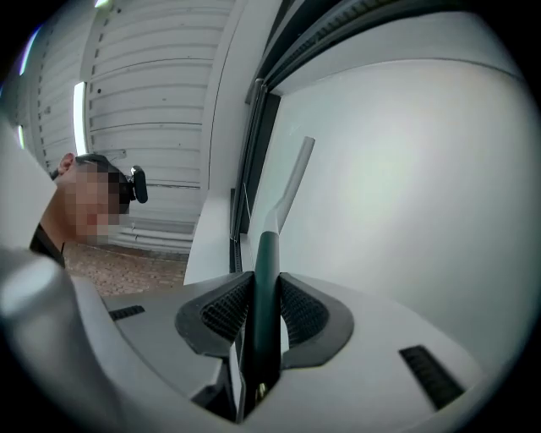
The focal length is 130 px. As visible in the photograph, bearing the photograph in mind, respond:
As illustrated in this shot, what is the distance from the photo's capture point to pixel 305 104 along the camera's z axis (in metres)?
0.263

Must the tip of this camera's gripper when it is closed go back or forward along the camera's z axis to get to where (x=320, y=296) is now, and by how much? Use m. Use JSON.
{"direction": "back", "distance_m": 0.043}

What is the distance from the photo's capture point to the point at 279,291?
0.093 meters

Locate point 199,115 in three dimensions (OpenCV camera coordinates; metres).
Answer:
(-0.731, -1.051, 1.084)

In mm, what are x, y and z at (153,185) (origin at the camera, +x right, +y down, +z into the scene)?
(-1567, -375, 1388)

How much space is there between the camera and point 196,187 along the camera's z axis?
1.574 meters

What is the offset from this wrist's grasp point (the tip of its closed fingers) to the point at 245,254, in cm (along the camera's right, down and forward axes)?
(-11.9, 18.3, 58.7)

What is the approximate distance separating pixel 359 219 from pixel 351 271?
6.8cm

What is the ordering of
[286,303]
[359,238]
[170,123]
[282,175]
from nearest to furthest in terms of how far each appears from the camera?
[286,303] → [359,238] → [282,175] → [170,123]

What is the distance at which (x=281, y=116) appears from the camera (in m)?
0.408

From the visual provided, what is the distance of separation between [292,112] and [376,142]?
31.7 centimetres

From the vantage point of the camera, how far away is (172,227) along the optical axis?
1.853 m

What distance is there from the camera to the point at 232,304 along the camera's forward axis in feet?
0.235

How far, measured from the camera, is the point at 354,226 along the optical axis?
0.486 feet

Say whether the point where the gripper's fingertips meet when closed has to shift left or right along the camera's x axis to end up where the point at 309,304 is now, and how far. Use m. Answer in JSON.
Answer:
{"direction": "right", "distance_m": 0.032}

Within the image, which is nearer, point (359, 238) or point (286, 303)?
point (286, 303)

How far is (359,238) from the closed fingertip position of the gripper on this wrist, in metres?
0.128

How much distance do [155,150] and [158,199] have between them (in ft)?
2.310

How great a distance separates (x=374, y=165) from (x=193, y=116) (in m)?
1.658

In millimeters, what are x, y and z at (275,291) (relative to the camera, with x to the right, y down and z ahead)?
(6, 61, 90)

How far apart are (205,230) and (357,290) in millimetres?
924

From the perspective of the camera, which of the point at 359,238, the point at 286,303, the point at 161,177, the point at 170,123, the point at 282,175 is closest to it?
the point at 286,303

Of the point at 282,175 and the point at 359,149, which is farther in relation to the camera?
the point at 282,175

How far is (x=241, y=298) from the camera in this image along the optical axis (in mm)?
81

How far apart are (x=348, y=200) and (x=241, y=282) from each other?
0.546 feet

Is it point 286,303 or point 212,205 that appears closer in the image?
point 286,303

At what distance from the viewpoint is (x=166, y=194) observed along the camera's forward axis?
152.1 cm
